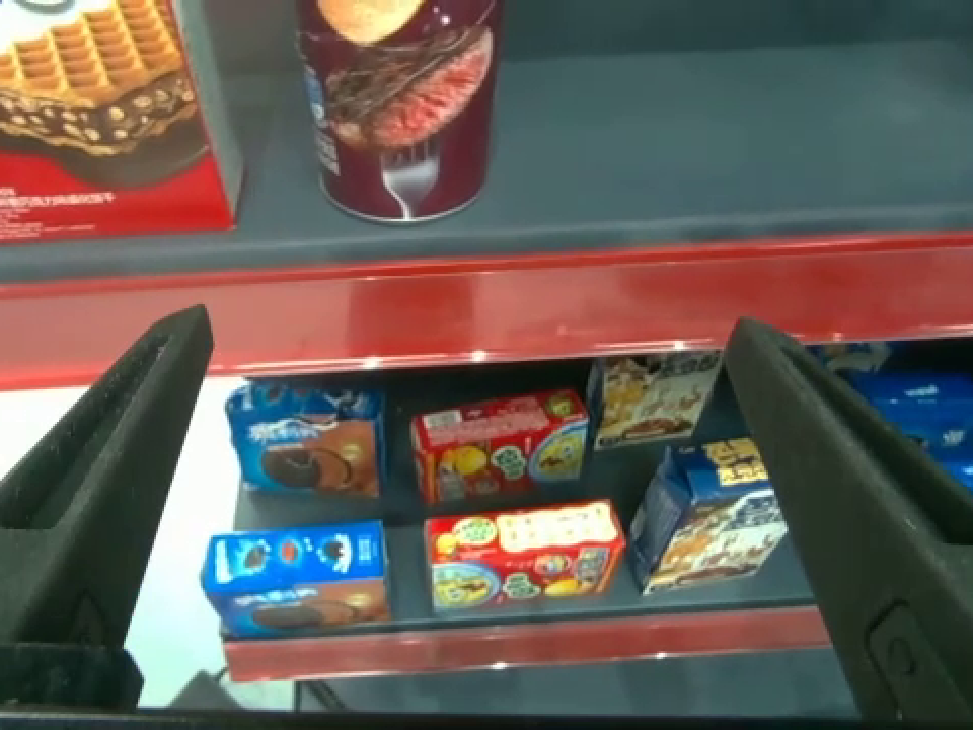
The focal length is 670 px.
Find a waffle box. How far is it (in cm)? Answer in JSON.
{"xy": [57, 104], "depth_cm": 19.9}
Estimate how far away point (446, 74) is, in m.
0.202
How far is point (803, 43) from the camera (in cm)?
31.5
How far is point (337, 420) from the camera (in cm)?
53.4
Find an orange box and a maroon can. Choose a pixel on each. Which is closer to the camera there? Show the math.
Orange box: pixel (526, 554), depth ≈ 46.8 cm
Maroon can: pixel (400, 53), depth ≈ 19.6 cm
Comparison: 19.6 < 46.8
Answer: maroon can
